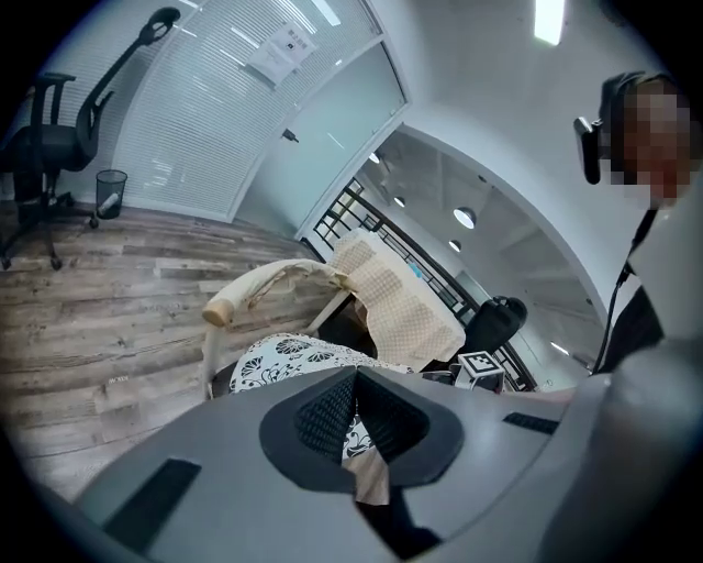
Check whether the distance from the camera to the spot at pixel (374, 142) exceeds 410 centimetres.
Answer: no
Please report the distance between the lens and the spot at pixel (423, 355).
Answer: 70.3 centimetres
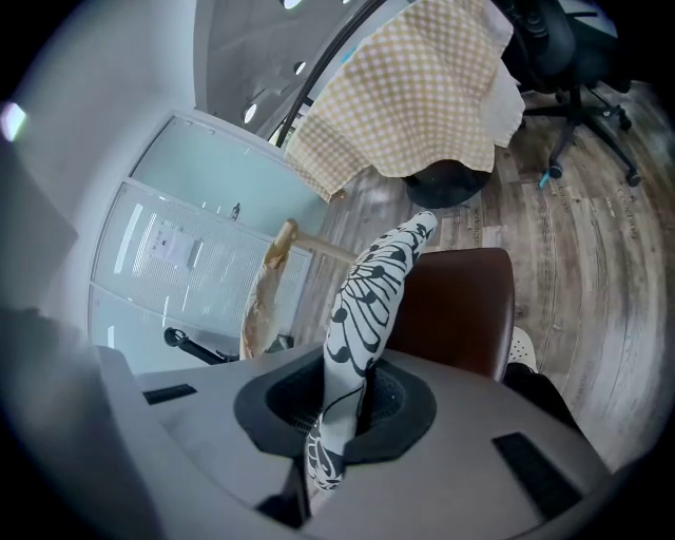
Check whether the distance from the camera to the spot at pixel (233, 343) exceeds 100 centimetres.
Answer: yes
Please report the distance between the lens and the spot at pixel (290, 294).
Answer: 181.8 centimetres
